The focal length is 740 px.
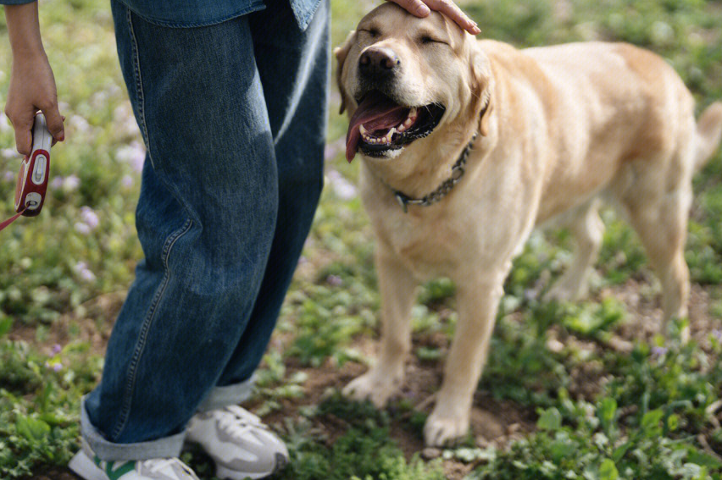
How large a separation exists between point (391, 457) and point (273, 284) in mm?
716

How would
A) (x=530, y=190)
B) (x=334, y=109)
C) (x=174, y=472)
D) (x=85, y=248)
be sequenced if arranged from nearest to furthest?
(x=174, y=472)
(x=530, y=190)
(x=85, y=248)
(x=334, y=109)

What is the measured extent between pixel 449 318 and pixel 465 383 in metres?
0.66

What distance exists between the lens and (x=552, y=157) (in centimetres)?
259

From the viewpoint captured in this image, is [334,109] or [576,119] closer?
[576,119]

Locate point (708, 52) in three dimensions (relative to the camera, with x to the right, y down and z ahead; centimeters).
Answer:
(251, -136, 540)

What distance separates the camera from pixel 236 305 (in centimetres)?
185

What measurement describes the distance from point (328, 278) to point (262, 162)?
1634mm

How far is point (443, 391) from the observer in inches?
104

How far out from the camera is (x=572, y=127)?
266 centimetres

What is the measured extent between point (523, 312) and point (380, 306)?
2.62ft

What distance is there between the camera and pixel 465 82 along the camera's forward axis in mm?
2095

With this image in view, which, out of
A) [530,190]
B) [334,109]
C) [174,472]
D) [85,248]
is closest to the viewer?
[174,472]

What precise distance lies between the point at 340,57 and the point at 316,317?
121cm

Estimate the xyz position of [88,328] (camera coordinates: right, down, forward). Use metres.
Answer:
(-1.05, 0.34, 2.81)

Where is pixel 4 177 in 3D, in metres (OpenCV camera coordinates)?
(-1.48, -0.26, 3.01)

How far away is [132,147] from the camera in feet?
11.0

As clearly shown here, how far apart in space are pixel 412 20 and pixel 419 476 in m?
1.38

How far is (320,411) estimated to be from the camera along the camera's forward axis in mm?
2647

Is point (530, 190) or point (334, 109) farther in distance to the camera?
point (334, 109)

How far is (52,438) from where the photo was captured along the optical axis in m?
2.18

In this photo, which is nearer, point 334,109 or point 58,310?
point 58,310

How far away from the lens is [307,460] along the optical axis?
2329 mm
